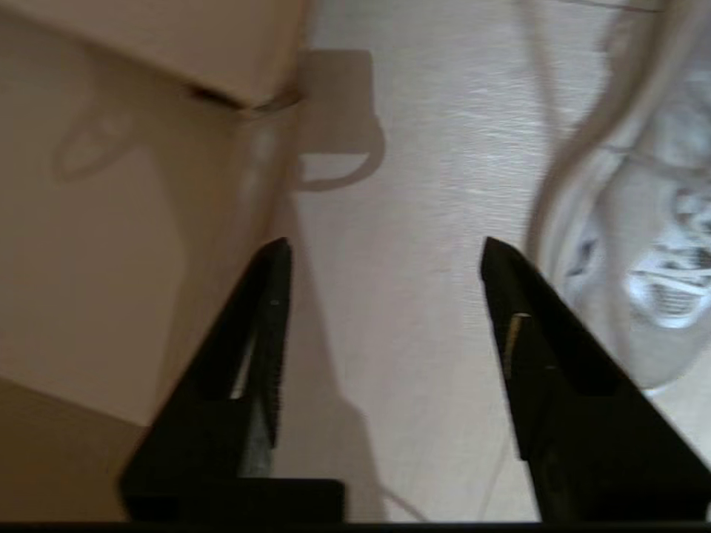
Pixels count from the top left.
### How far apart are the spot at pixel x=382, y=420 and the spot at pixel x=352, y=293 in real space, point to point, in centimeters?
About 11.7 cm apart.

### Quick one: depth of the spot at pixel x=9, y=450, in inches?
Roughly 13.8 in from the viewpoint.

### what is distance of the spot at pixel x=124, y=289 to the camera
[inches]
Somewhere near 13.9 in.

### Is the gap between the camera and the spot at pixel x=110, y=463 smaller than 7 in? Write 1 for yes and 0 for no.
0

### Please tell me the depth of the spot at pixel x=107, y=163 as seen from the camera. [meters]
About 0.315 m from the camera.

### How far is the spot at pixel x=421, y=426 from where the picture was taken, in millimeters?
Roughly 389 mm.

